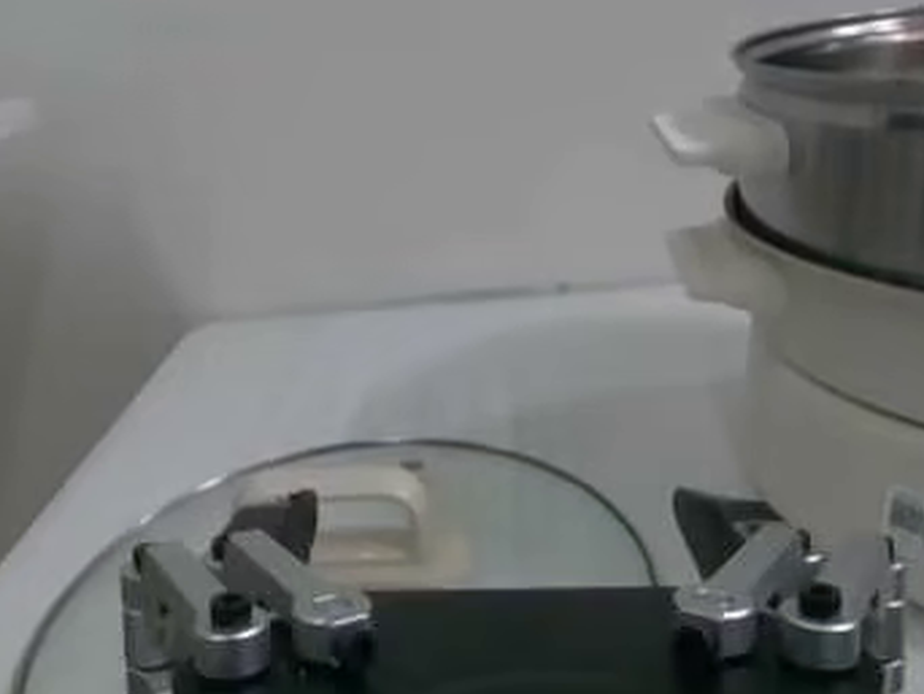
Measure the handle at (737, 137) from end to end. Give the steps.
True span ≈ 5.2 cm
Opposite edges: (657, 137), (784, 137)
Span in pixels = 784 − 657 = 127 px
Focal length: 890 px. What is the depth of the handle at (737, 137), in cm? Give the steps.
Distance = focal length × true span / span in pixels = 890 × 5.2 / 127 = 36.4 cm
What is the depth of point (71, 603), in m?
0.43
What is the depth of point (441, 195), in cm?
72.5
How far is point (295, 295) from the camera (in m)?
0.76
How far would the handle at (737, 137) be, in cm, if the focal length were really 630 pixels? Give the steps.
Distance = focal length × true span / span in pixels = 630 × 5.2 / 127 = 25.8 cm
